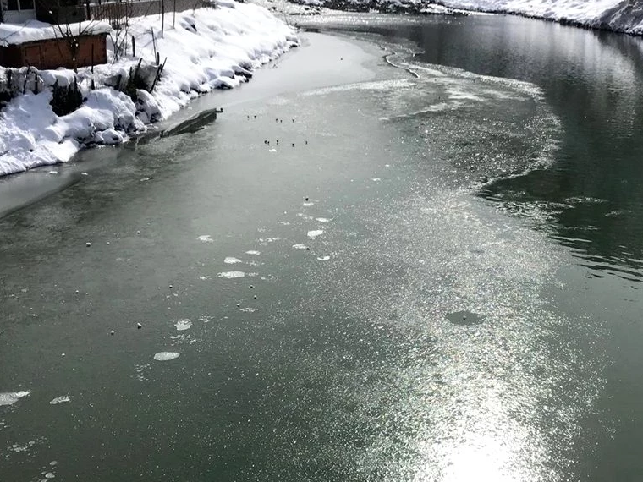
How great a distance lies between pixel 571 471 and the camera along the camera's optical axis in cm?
734

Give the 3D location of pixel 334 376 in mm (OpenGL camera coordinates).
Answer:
(166, -1651, -9080)

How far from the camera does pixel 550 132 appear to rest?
71.1 ft

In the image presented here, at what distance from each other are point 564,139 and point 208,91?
42.5 feet

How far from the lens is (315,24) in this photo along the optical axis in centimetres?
5469

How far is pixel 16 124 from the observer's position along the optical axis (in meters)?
18.7

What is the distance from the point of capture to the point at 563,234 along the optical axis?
1354 cm

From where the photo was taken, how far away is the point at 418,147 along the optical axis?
19410mm

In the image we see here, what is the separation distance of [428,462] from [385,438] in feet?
1.87

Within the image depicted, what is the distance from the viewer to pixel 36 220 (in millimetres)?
14447

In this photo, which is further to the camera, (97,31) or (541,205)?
(97,31)

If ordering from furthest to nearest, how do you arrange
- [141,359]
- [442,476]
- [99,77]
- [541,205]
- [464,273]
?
[99,77] → [541,205] → [464,273] → [141,359] → [442,476]

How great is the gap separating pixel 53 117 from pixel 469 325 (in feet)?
44.4

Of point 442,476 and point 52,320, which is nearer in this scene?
point 442,476

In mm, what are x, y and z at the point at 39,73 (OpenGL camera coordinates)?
(-7210, 4305, -20079)

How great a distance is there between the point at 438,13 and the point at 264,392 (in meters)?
64.9

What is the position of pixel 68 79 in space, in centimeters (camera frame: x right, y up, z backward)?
(-656, 421, -2027)

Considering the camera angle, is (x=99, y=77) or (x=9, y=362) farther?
(x=99, y=77)

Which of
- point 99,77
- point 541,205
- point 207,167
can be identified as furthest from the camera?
point 99,77

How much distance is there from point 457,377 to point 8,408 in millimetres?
5146

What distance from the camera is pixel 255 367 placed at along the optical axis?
9.32 m

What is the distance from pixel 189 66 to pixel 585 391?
74.0ft

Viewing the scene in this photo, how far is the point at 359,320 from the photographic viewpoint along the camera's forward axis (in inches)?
409
